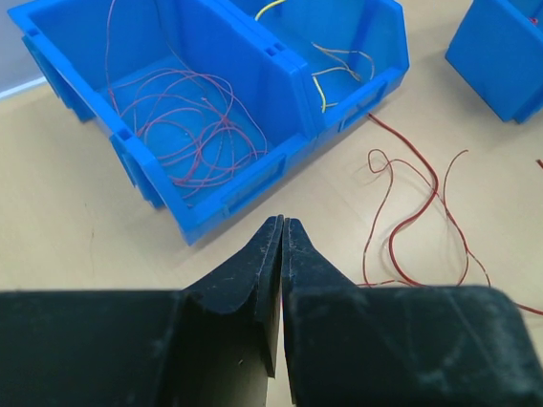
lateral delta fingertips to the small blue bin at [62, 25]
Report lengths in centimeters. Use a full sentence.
Compared with the fingertips, the small blue bin at [62, 25] sits off to the side by 20.8 cm left.

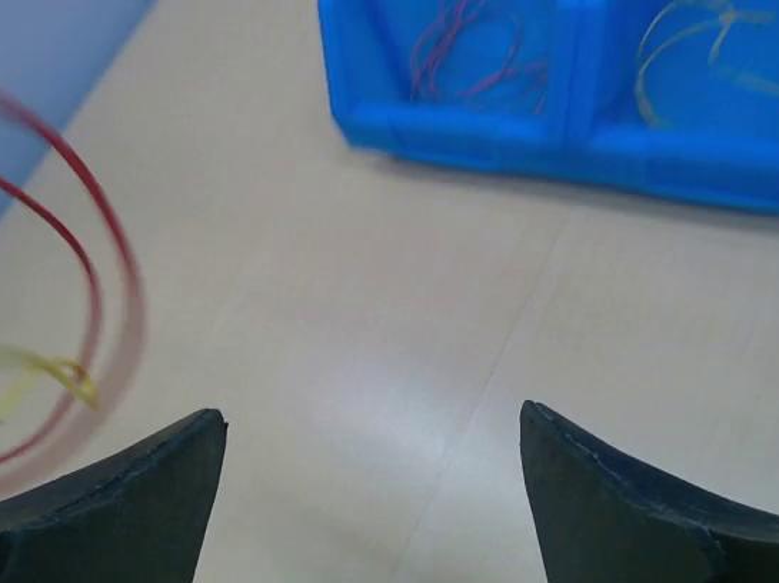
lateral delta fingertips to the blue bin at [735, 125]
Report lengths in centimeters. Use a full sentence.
Compared with the fingertips, the blue bin at [735, 125] sits off to the side by 20.7 cm right.

